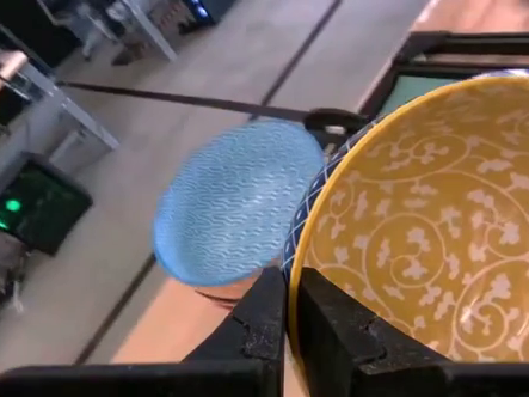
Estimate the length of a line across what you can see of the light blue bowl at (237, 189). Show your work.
True size ≈ 12.1 cm
Edge pixels: (191, 283), (272, 121)
Apparent size = √((272 - 191)² + (283 - 121)²) = 181 px
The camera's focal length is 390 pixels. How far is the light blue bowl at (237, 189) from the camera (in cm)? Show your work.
Depth = focal length × true size / apparent size = 390 × 12.1 / 181 = 26.1 cm
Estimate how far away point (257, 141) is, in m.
0.269
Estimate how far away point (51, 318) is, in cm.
223.7
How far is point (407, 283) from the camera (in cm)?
13.9
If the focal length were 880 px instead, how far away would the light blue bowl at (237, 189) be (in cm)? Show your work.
Depth = focal length × true size / apparent size = 880 × 12.1 / 181 = 58.8 cm
